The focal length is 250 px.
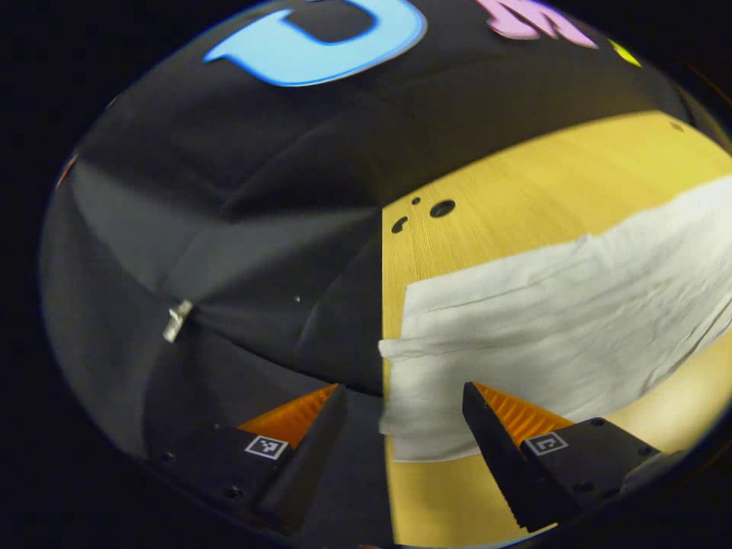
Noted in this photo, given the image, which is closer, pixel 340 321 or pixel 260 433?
pixel 260 433

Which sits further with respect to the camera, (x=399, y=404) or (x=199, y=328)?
(x=199, y=328)

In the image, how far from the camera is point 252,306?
1.707ft

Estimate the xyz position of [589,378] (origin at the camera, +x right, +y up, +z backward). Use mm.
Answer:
(187, -104, -125)

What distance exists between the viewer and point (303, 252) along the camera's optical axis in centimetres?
56.2

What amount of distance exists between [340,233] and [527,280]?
45.2 cm

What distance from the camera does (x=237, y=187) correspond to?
446mm

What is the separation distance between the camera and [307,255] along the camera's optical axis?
1.856 feet

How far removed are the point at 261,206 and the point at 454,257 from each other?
433 mm

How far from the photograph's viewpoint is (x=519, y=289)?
0.232 metres

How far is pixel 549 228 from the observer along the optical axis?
10.34 inches

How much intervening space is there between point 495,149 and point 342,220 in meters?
0.422

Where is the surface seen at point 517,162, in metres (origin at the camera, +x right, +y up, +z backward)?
(0.312, 0.279, -0.398)

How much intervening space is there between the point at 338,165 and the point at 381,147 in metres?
0.098

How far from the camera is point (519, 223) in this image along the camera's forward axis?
30.5 centimetres

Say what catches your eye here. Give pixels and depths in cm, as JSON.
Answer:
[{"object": "legs", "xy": [586, 312], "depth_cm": 15.9}, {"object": "cuffs", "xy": [410, 367], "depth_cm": 26.6}]

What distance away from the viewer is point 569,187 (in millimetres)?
272
